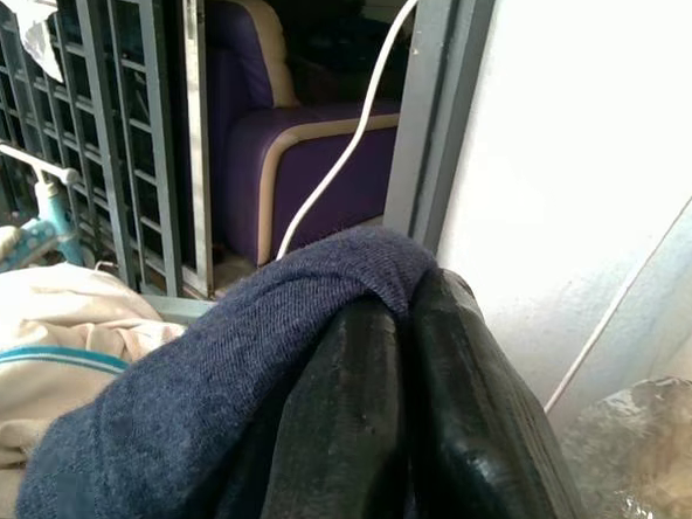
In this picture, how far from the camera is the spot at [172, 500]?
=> The camera sees the spot at [172, 500] at a depth of 8.0cm.
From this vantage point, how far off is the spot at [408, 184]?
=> The distance from the camera to the spot at [408, 184] is 66.7cm.
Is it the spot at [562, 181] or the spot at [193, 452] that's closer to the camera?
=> Between the spot at [562, 181] and the spot at [193, 452], the one that comes first in depth is the spot at [193, 452].
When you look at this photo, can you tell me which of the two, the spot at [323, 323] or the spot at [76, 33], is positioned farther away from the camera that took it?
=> Of the spot at [323, 323] and the spot at [76, 33], the camera is farther from the spot at [76, 33].
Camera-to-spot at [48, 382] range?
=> Seen from the camera, the spot at [48, 382] lies at a depth of 27.3cm.
